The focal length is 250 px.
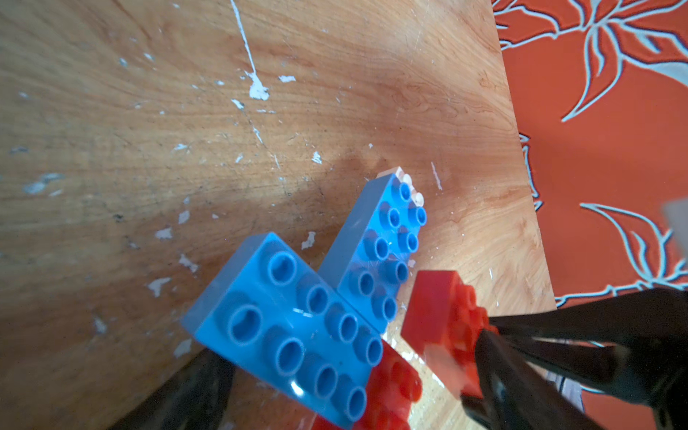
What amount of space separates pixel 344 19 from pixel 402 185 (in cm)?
13.1

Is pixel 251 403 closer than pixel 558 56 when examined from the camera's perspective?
Yes

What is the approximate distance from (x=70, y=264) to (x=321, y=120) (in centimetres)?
11.9

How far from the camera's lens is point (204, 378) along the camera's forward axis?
0.080 m

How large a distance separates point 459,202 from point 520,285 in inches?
7.54

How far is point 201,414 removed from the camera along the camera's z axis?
0.083 metres

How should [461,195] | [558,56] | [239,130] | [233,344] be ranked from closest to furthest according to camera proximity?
[233,344], [239,130], [461,195], [558,56]

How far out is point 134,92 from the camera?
0.289 ft

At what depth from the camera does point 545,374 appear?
1.167 ft

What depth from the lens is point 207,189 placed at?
0.100m

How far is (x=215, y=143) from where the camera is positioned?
0.104 m

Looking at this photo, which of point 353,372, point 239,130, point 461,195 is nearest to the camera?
point 353,372

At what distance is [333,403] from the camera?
81mm

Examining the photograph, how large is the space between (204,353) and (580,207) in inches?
25.19

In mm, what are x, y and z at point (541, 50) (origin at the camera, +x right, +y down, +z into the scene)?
(396, -308, 480)

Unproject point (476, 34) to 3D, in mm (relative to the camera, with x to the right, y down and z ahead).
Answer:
(209, -267, 378)

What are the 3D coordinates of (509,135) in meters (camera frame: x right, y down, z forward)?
(0.287, -0.130, 0.420)

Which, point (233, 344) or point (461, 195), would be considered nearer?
point (233, 344)

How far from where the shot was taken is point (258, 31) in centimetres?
12.5

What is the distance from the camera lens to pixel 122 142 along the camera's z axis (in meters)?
0.084

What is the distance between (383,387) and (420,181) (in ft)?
0.504

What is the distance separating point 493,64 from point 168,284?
1.752ft

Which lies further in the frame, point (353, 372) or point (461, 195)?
point (461, 195)
